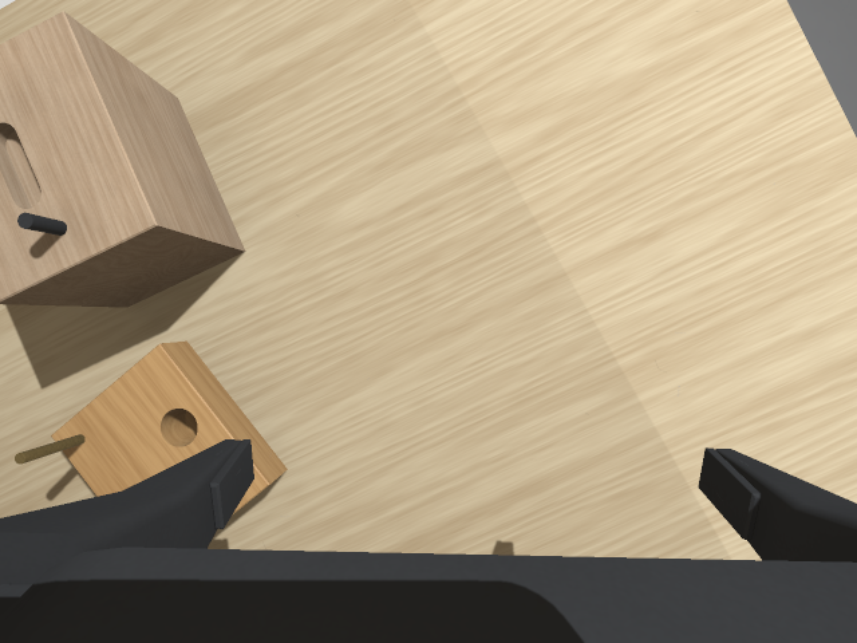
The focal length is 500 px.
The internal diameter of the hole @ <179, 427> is 1.6 cm.
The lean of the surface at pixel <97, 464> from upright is 90°.
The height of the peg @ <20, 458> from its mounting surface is 2.8 cm.
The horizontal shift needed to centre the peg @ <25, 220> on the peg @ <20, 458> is 8.3 cm.
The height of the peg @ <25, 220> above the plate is 1.3 cm.
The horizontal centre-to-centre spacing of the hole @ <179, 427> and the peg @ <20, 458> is 4.2 cm.
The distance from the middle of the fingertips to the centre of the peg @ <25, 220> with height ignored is 14.3 cm.
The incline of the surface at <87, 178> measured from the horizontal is 0°.
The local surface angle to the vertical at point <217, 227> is 0°.
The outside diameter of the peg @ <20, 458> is 0.4 cm.
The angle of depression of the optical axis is 86°.
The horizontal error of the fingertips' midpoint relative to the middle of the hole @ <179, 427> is 11.7 cm.
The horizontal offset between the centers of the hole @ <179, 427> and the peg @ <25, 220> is 7.4 cm.
